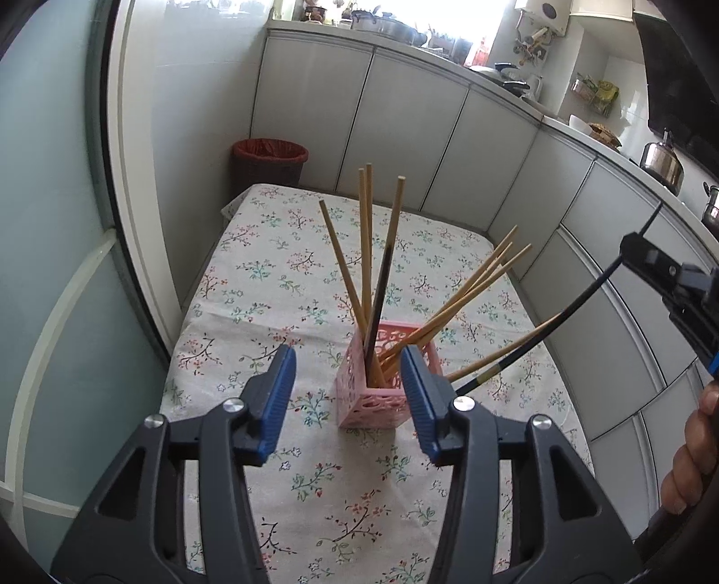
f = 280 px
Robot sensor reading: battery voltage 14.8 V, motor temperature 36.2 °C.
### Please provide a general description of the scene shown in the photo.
The photo shows a kitchen in which a table covered with a floral-patterned cloth holds a pink openwork container of chopsticks. Pale cabinets and a countertop with kitchenware stand behind the table, and a bin is placed in the corner. Dark gripper jaws appear in the foreground, and a hand holding a black device is visible at the right edge.

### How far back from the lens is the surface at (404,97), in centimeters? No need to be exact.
86 cm.

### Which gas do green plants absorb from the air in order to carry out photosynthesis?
Green plants absorb carbon dioxide from the air for photosynthesis.

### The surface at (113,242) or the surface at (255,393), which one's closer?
The surface at (255,393).

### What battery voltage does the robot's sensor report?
14.8 V

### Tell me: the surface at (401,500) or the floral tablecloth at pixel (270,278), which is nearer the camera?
The surface at (401,500).

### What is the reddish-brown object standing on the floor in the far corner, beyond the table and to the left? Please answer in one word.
Bin

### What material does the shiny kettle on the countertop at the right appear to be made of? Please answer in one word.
Metal

